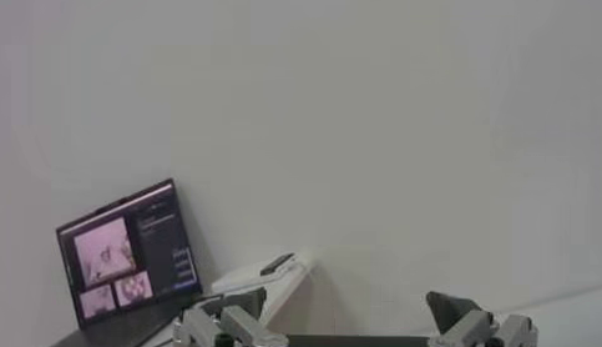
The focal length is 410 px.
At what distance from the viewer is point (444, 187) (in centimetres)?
70.2

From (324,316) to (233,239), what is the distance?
245 millimetres

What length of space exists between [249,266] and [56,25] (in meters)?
0.667

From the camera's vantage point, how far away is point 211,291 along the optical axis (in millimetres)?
874

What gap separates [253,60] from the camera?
31.32 inches

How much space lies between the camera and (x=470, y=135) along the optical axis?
0.677 metres

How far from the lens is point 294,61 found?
0.768 m

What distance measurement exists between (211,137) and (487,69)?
0.531 metres

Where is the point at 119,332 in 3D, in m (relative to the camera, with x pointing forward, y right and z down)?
(0.772, -0.338, 0.296)

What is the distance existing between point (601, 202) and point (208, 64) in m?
0.741

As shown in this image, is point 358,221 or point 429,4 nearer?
point 429,4

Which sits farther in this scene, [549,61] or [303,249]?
[303,249]

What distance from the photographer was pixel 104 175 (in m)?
0.953

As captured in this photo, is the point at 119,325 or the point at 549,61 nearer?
the point at 549,61

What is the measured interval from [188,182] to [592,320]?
76.5 centimetres

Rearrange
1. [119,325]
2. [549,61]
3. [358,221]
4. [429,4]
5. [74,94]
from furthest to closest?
[74,94]
[119,325]
[358,221]
[429,4]
[549,61]

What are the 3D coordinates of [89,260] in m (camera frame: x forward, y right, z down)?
(0.959, -0.480, 0.198)

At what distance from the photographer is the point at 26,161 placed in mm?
1021

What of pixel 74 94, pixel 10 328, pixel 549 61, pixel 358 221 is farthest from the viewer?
pixel 10 328

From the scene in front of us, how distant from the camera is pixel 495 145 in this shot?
0.665 m

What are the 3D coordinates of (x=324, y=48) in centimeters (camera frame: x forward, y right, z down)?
(74.6, 4.4, -22.3)

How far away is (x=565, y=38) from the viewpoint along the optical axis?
24.06 inches

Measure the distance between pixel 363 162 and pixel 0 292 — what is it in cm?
103.3
